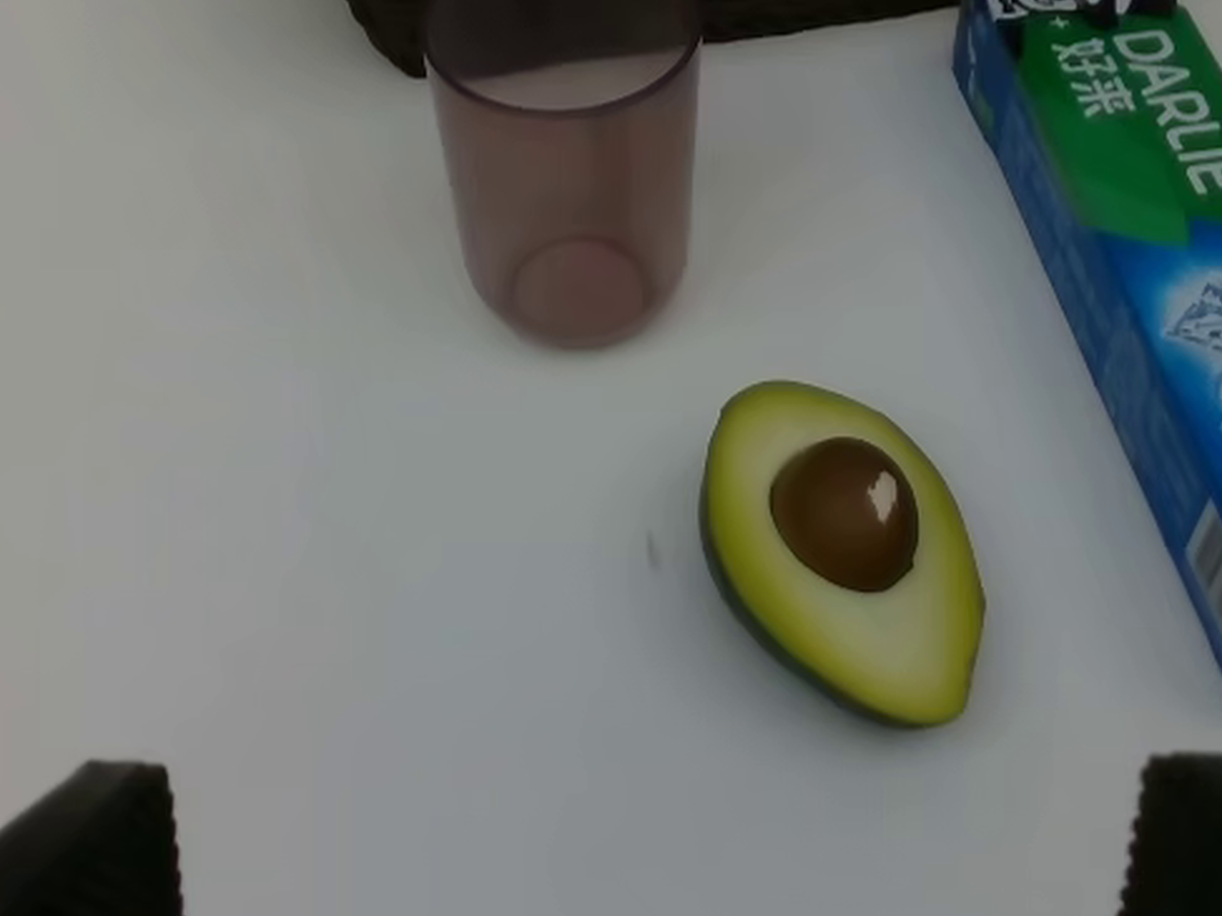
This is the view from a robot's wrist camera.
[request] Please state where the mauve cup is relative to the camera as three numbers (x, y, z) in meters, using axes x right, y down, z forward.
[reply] -0.009, -0.099, 0.390
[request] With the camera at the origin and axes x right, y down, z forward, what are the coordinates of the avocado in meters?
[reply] 0.055, 0.031, 0.347
